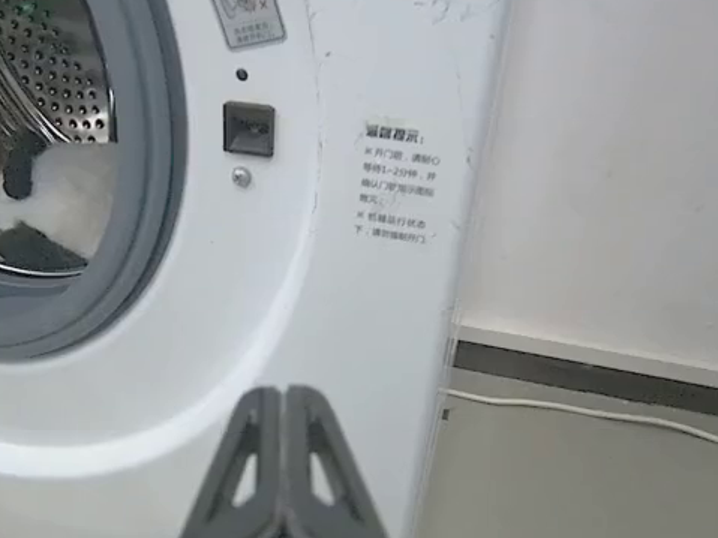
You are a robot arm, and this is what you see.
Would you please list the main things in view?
Washing machine, black and white fluffy item, gripper, wall, floor, white cable
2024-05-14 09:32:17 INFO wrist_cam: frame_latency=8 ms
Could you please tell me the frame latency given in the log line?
8 ms
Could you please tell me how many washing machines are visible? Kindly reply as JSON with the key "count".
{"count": 1}
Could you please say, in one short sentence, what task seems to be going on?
The gripper seems to be loading or unloading an open front-loading washing machine.
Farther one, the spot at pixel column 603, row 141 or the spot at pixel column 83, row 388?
the spot at pixel column 603, row 141
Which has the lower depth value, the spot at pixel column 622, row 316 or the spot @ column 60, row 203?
the spot @ column 60, row 203
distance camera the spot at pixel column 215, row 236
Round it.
37 cm
